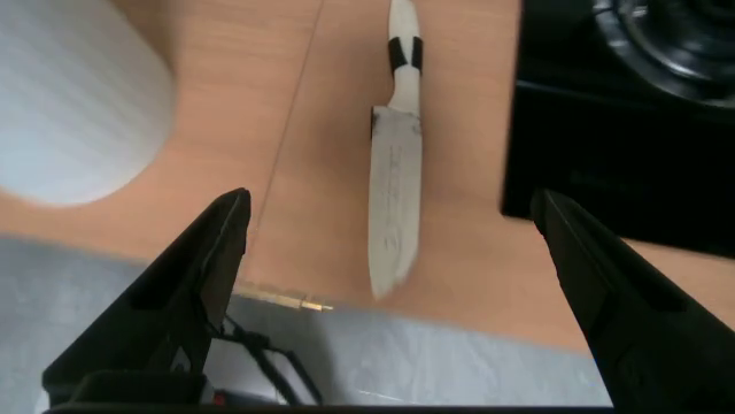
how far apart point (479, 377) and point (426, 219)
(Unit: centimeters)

86.8

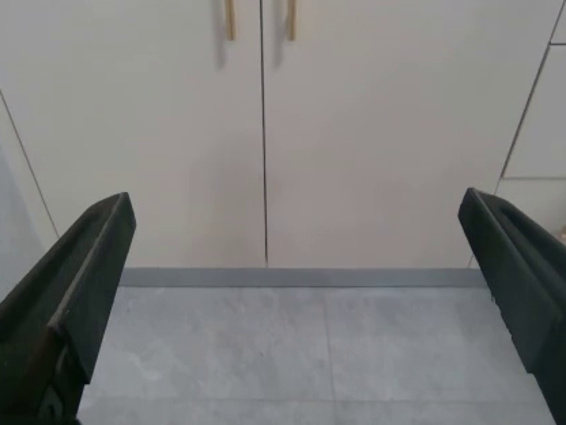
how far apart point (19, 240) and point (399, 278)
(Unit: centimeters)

78.7

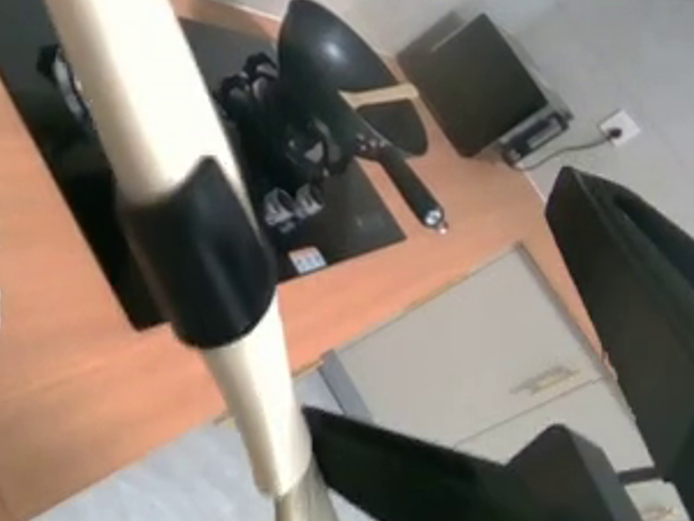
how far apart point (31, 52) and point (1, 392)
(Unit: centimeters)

36.7

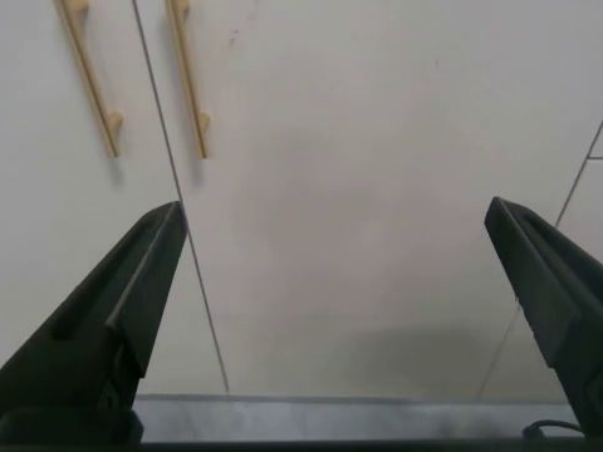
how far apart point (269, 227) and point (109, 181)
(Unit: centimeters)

16.1

